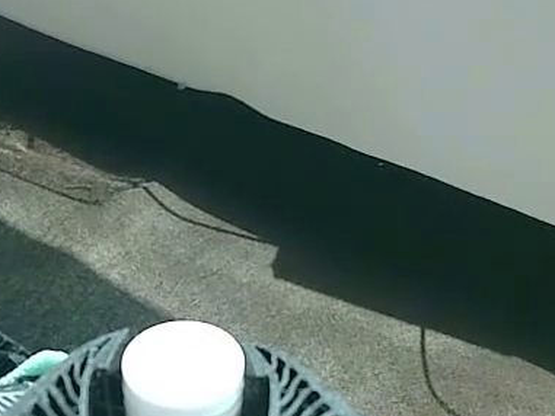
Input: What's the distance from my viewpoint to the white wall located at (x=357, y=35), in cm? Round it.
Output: Close to 42 cm.
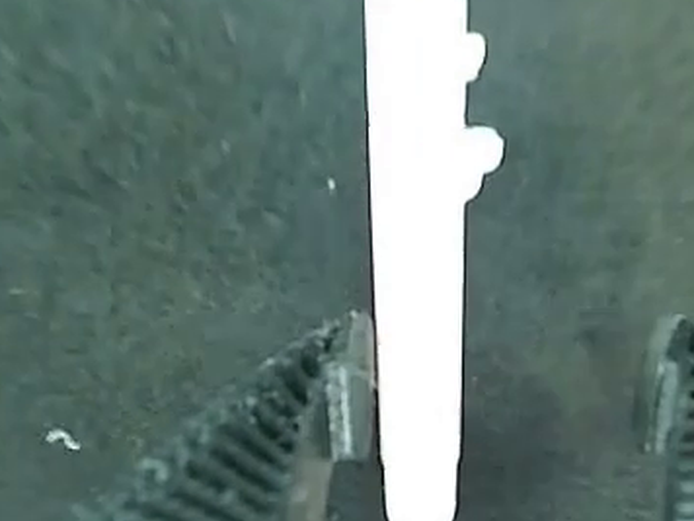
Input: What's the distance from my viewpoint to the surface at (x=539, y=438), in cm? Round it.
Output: Close to 16 cm.
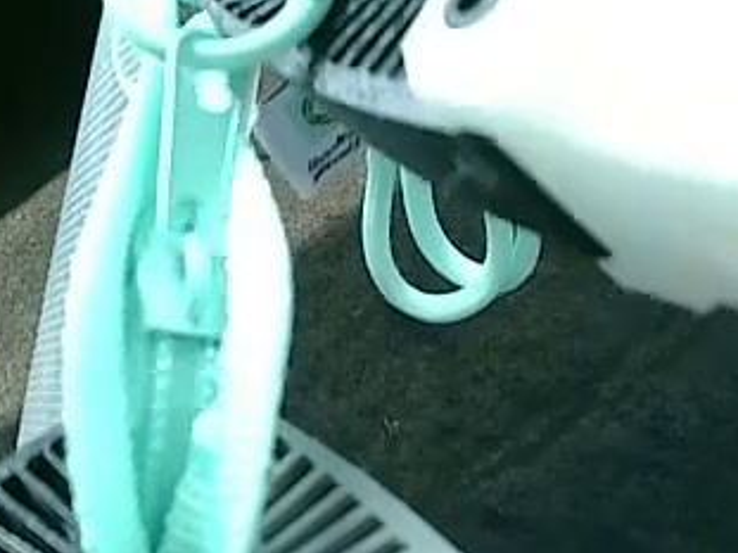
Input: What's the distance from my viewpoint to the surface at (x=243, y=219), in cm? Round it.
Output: Close to 11 cm.
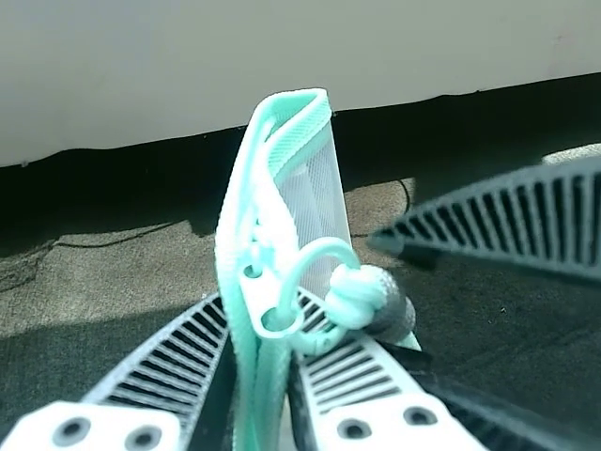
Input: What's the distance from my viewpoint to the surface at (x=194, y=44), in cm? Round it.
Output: Close to 37 cm.
